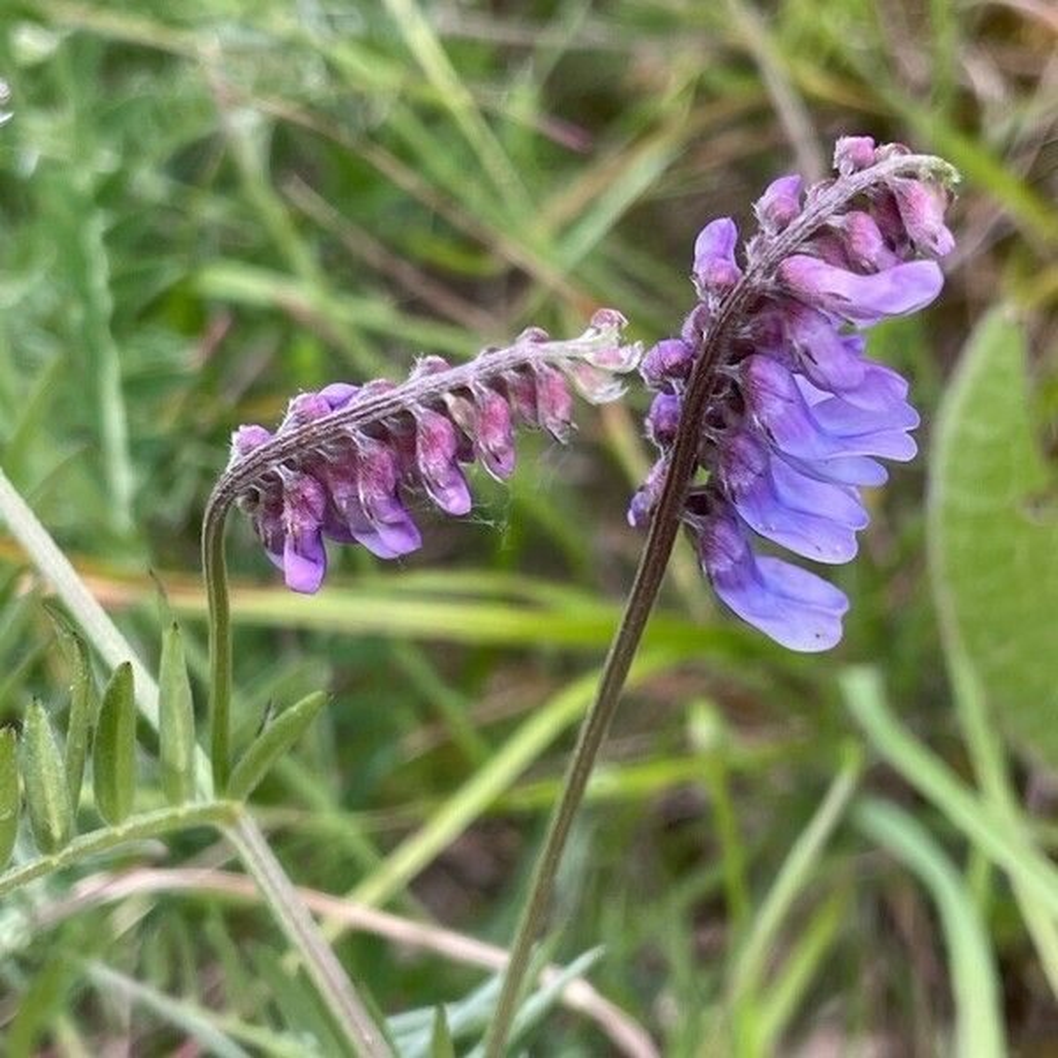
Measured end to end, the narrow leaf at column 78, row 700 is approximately 17 millimeters.
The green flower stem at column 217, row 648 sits 201 millimeters from the camera.
